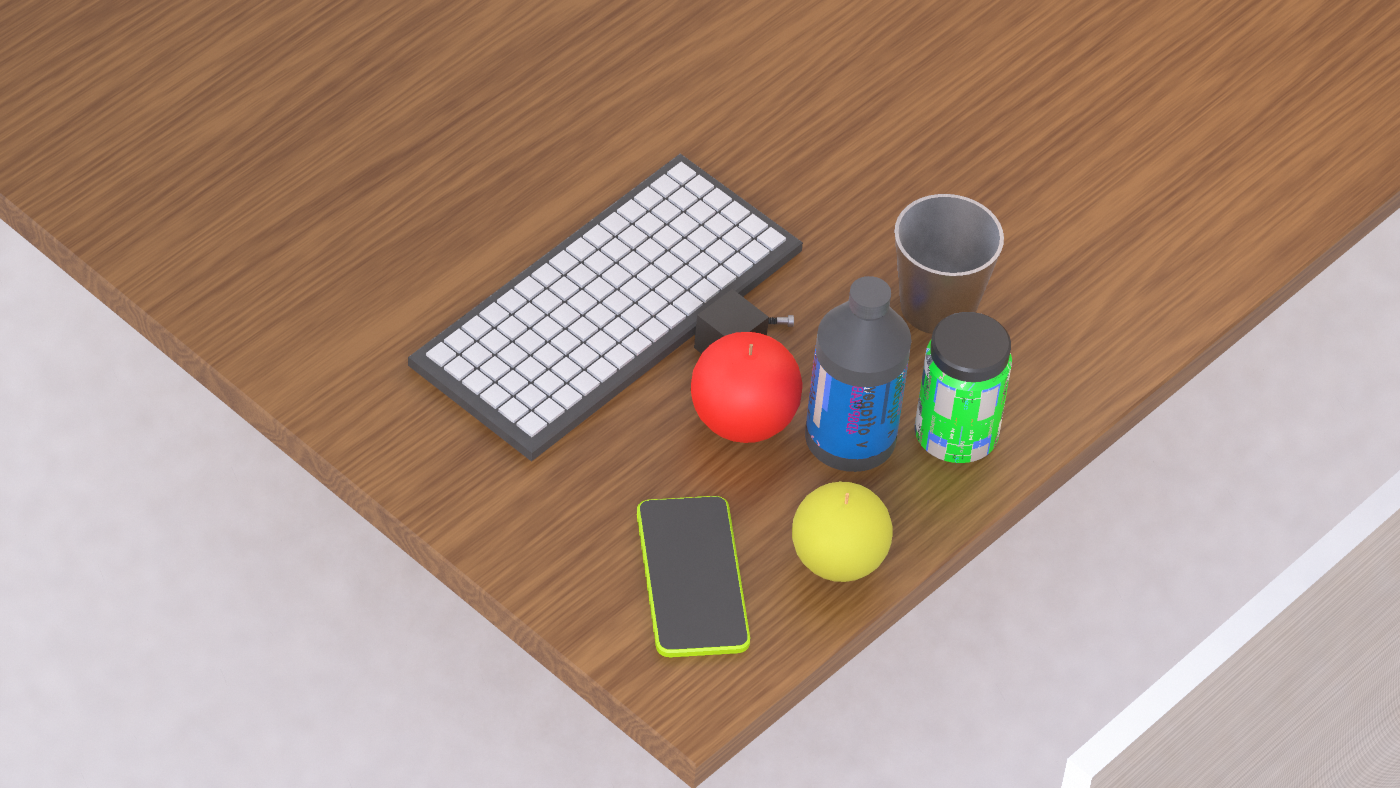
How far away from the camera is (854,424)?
11.363 feet

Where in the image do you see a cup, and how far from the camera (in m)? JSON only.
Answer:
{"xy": [944, 257], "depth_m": 3.617}

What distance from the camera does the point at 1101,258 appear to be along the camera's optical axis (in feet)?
12.006

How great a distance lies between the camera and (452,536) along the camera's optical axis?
344.3 centimetres

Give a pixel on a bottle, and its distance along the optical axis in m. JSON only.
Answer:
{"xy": [858, 380], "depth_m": 3.425}

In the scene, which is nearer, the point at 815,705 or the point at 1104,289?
the point at 1104,289

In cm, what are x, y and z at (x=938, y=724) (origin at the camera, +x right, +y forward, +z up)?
(21.0, 413.5, -29.1)

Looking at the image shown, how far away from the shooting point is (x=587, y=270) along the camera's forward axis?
3595 mm

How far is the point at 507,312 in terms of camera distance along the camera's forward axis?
3.563 metres

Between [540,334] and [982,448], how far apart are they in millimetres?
346

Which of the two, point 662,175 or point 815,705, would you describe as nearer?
point 662,175

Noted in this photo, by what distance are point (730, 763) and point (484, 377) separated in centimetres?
69.0

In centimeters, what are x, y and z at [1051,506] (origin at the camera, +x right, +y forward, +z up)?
(32.2, 430.1, -10.3)

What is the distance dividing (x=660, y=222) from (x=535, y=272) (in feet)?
0.364

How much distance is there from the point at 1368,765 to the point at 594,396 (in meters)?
0.635

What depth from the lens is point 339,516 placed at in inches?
166.97

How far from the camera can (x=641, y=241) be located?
3.619 m

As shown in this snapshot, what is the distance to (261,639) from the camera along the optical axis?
4.147 metres

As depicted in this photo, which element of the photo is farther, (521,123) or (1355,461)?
(1355,461)
